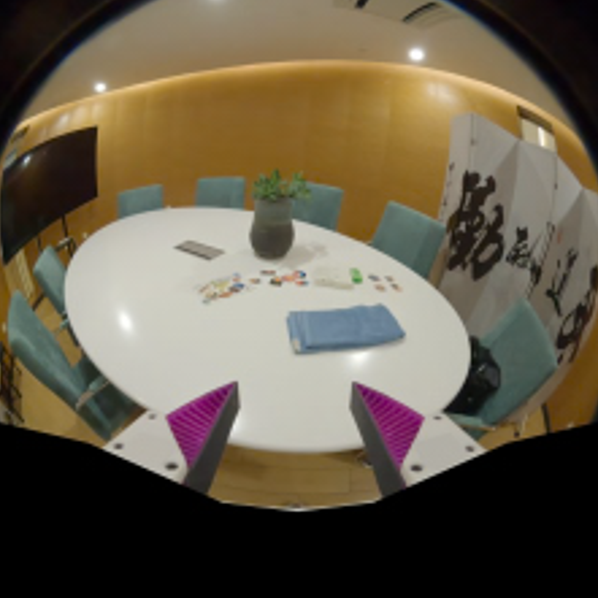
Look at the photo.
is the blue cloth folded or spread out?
folded
Of the spot at pixel 161,133 and the potted plant at pixel 274,220, which sits deeper in the scene?
the spot at pixel 161,133
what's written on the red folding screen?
the screen is white, with black calligraphy
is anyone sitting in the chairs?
no, nobody's sitting there
